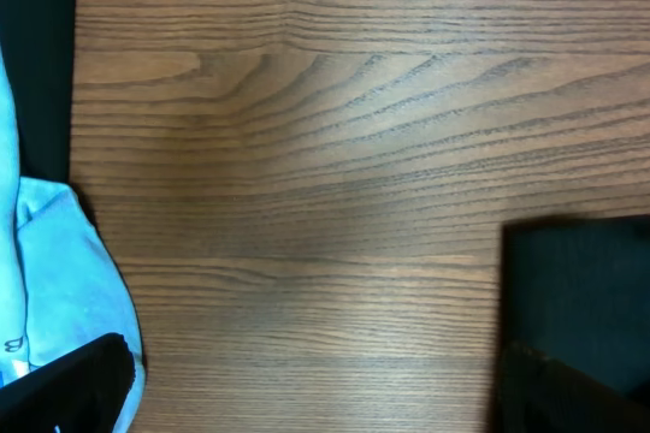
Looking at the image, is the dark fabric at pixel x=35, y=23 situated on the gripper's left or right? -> Left.
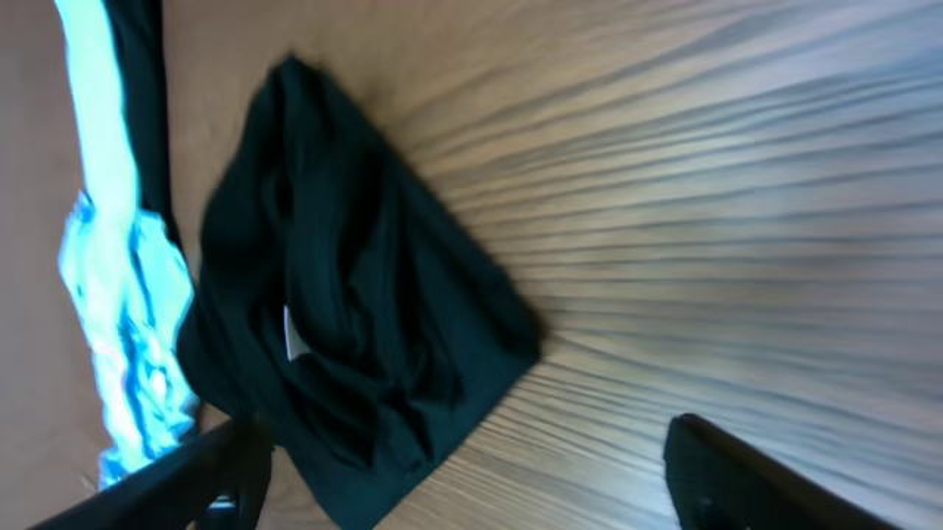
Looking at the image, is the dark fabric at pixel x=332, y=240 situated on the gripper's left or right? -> Left.
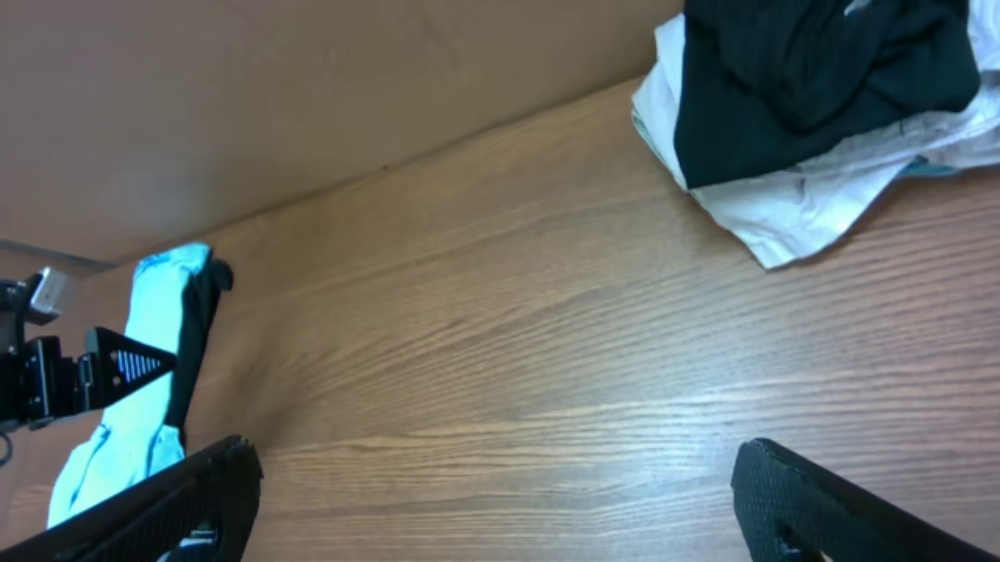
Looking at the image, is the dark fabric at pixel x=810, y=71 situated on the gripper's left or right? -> Right.
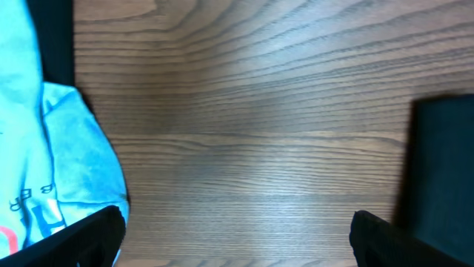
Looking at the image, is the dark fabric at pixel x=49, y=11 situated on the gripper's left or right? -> Left.
